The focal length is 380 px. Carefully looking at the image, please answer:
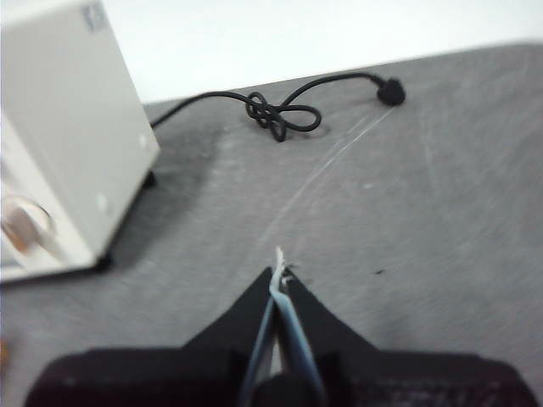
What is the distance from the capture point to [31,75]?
267 mm

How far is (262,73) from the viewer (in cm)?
71.4

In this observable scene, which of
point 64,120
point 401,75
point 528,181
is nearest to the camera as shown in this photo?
point 64,120

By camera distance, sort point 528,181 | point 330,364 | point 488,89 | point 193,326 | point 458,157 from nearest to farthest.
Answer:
point 330,364, point 193,326, point 528,181, point 458,157, point 488,89

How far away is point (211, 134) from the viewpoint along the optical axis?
22.23 inches

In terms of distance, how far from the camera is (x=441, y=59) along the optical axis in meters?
0.644

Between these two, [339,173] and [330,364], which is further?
[339,173]

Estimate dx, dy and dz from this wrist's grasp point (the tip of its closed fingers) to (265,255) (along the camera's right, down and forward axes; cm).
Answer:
(-1.0, 1.9, 18.7)

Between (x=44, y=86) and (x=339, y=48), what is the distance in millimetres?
529

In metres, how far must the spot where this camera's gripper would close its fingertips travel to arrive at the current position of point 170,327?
0.175

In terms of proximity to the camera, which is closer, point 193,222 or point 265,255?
point 265,255

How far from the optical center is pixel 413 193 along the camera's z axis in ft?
1.151

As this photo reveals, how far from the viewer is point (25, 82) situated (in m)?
0.262

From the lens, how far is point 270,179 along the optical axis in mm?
426

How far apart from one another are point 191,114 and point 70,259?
402 mm

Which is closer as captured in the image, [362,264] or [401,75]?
[362,264]

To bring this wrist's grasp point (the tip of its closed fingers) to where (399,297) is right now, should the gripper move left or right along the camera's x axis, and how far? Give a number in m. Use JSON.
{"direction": "right", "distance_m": 0.082}

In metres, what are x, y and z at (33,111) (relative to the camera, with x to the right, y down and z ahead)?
(-0.169, -0.063, 0.266)

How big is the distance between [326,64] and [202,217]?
44.5cm

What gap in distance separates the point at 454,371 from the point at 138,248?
1.139ft

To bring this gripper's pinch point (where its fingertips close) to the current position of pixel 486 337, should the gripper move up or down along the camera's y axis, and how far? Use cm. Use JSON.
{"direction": "down", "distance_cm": 5.3}

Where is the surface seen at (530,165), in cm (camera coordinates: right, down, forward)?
(23.0, -3.3, 35.1)

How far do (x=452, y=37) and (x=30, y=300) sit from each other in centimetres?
71.8

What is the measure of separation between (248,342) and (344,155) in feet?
1.234

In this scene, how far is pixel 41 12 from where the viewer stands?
0.287m

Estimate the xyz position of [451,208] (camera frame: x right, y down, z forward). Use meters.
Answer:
(0.146, 0.005, 0.324)

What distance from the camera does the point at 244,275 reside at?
0.306 metres
